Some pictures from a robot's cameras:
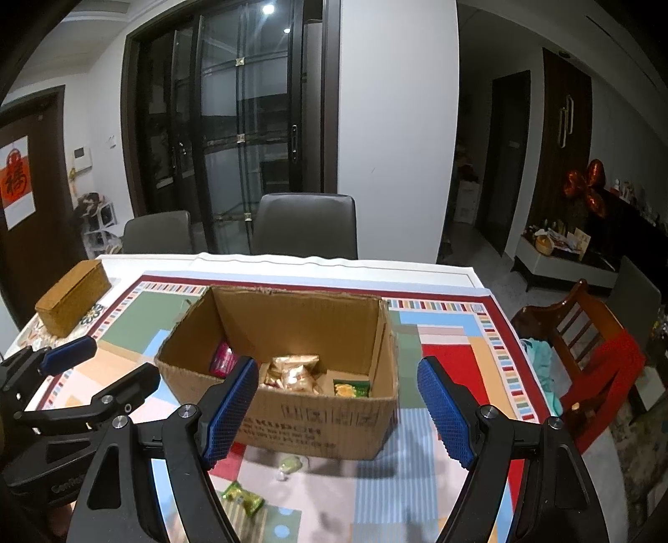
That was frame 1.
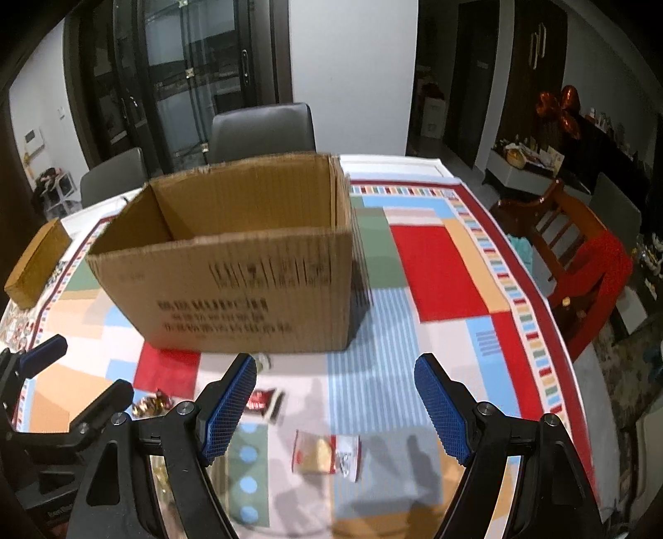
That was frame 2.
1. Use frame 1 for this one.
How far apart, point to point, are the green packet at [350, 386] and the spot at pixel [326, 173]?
1.16 m.
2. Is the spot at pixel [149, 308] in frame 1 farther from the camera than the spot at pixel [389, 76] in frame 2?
No.
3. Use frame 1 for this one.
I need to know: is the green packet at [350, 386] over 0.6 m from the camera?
No.
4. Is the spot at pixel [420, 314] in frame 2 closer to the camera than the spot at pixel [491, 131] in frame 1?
Yes.
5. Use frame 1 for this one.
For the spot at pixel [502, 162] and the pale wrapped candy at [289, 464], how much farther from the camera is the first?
2.07 m.
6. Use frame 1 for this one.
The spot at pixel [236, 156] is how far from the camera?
1.32 m.
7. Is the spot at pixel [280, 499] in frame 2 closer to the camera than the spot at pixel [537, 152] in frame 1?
Yes.
